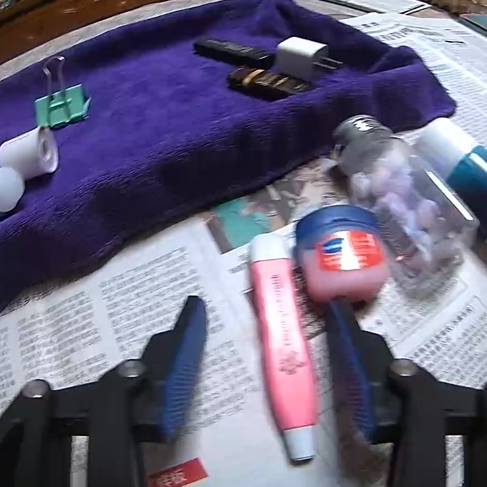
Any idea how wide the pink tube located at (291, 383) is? Approx. 0.6 inches.
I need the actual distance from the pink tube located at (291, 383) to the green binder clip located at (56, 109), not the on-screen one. Approx. 9.3 inches.
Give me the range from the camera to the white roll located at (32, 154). Approx. 6.1 inches.
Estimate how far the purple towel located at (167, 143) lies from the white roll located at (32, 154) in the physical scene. Approx. 3.7 inches.
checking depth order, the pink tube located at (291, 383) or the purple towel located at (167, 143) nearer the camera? The pink tube.
